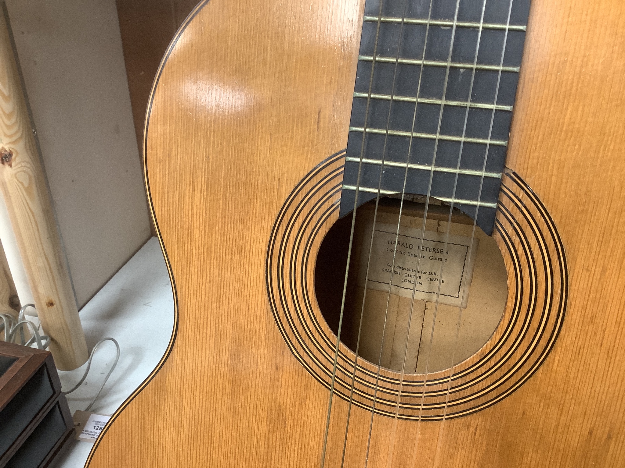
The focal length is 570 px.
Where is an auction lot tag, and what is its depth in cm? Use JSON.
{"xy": [88, 425], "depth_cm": 33.2}
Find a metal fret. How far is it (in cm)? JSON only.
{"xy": [429, 135], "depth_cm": 21.2}
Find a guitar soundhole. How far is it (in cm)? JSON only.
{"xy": [412, 286], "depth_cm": 28.4}
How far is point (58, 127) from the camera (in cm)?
38.2
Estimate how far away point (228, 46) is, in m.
0.214
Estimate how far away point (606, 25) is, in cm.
19.0
